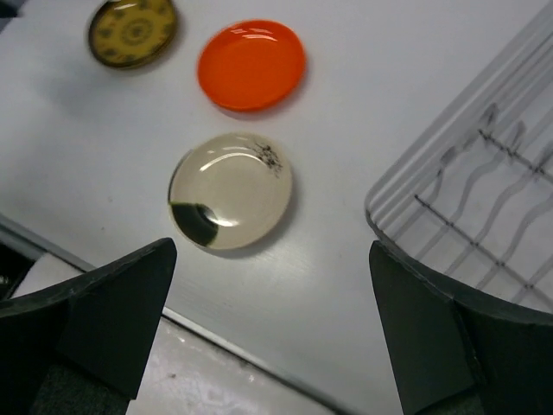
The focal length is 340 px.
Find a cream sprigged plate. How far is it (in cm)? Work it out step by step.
Position in the image: (231, 185)
Edges: (175, 224), (285, 158)
Span in the image = sqrt((285 - 175)^2 + (224 - 158)^2) = 128 px
Real span ≈ 15.3 cm
Distance from the camera = focal length * real span / span in the image = 340 * 15.3 / 128 = 40.6 cm
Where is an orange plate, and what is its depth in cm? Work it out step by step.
Position in the image: (252, 64)
Edges: (203, 89), (299, 41)
Span in the image = sqrt((299 - 203)^2 + (89 - 41)^2) = 107 px
Real span ≈ 14.8 cm
Distance from the camera = focal length * real span / span in the image = 340 * 14.8 / 107 = 47.0 cm
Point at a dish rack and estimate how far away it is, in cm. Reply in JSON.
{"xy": [463, 203], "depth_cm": 37.6}
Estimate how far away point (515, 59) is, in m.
0.431
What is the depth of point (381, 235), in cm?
36.9
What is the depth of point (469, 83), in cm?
42.7
